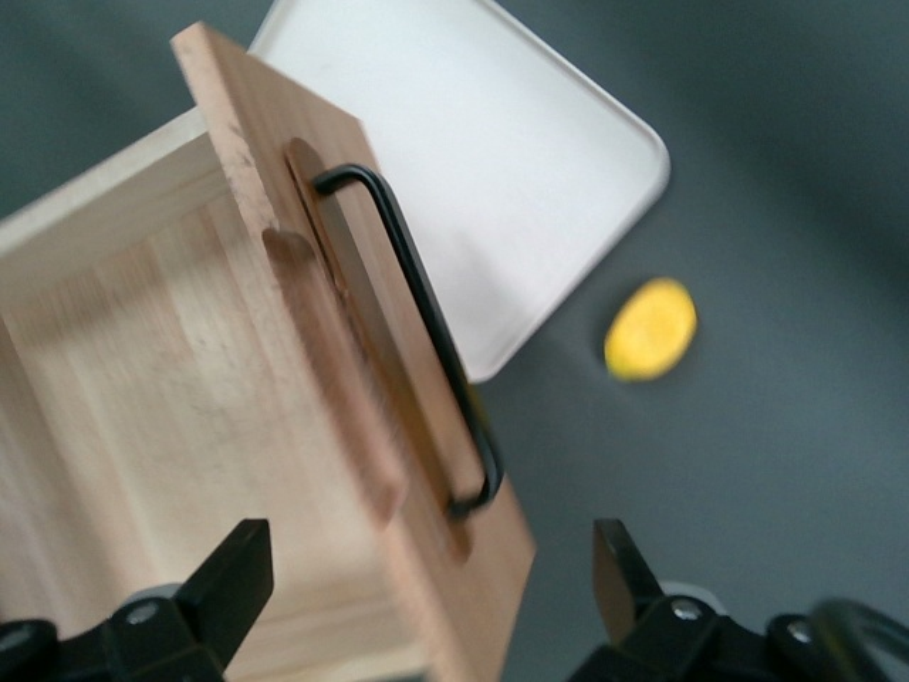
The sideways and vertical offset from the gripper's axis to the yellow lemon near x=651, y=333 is 156 mm to the right and 25 mm up.
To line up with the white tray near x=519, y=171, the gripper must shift right.
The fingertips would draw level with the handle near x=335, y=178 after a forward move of 63 mm.
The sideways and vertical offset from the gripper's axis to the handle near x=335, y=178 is 37 mm to the left and 107 mm up.
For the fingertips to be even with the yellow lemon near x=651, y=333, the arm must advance 278 mm.
